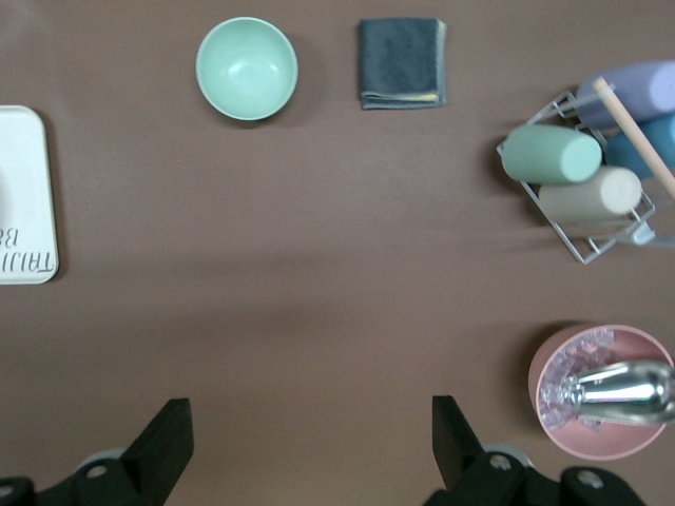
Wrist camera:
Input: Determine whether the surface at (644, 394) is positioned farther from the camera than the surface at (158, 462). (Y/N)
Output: Y
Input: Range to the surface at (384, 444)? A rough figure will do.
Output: roughly 67 centimetres
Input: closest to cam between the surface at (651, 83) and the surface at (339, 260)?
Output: the surface at (651, 83)
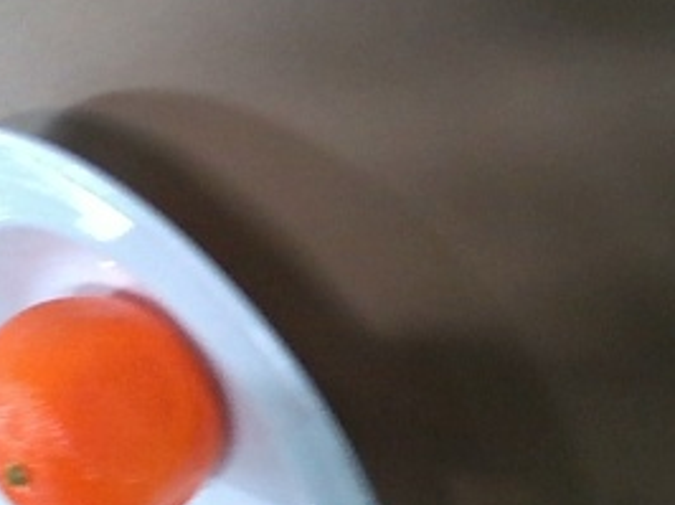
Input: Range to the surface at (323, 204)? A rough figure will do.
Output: roughly 23 centimetres
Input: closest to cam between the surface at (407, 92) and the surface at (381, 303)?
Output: the surface at (407, 92)
